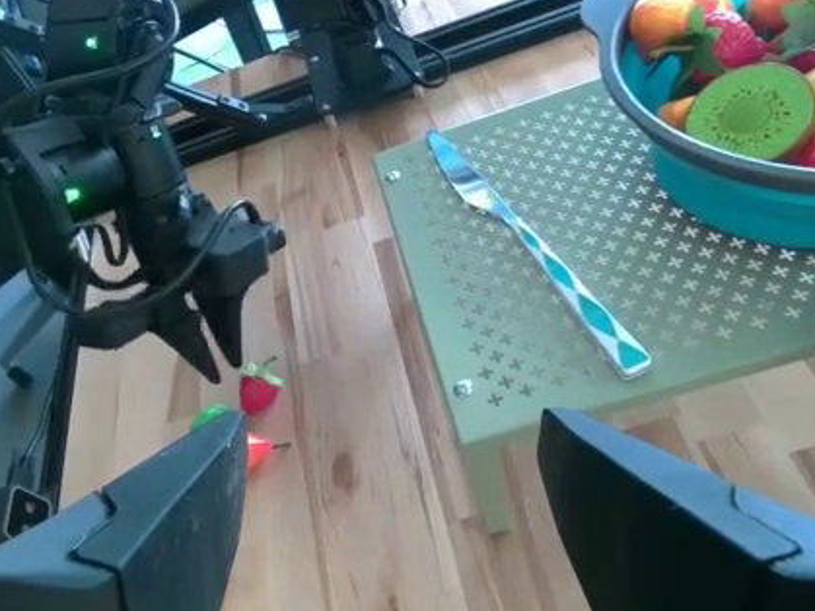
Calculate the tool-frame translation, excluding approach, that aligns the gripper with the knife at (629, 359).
12.1 centimetres right, 6.3 centimetres down.

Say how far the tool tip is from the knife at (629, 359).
22.0 centimetres.

